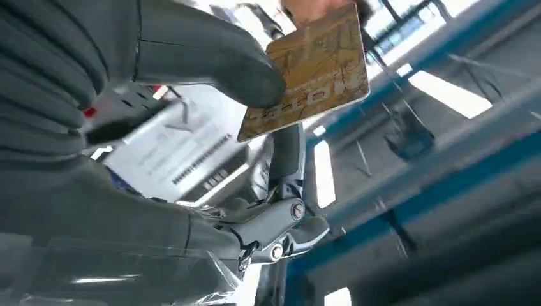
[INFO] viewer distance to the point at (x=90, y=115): 1064mm
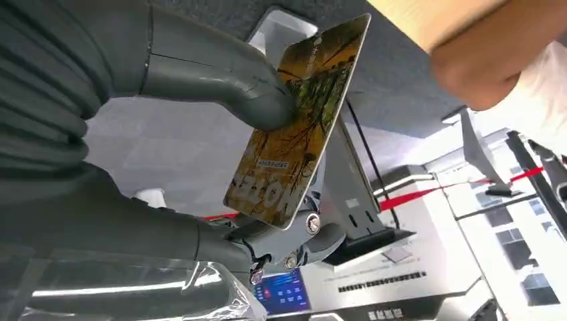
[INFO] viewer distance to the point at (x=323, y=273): 5253mm
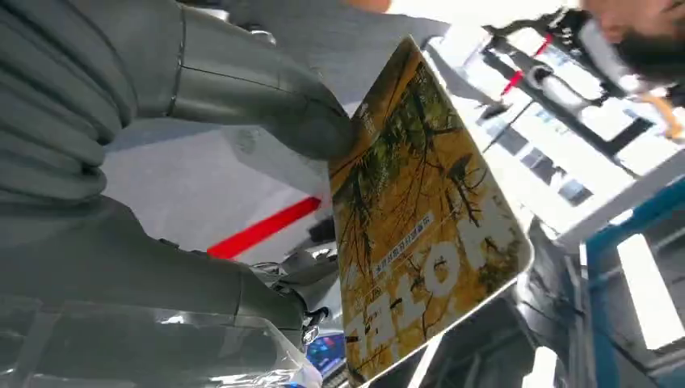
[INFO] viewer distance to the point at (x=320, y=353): 5632mm
